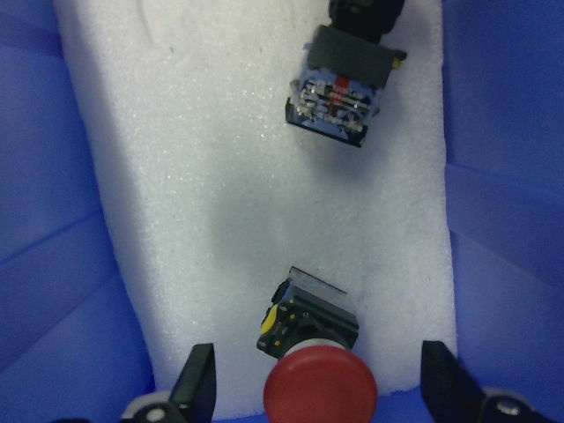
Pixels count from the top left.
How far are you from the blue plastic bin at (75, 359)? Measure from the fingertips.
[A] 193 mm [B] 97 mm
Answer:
B
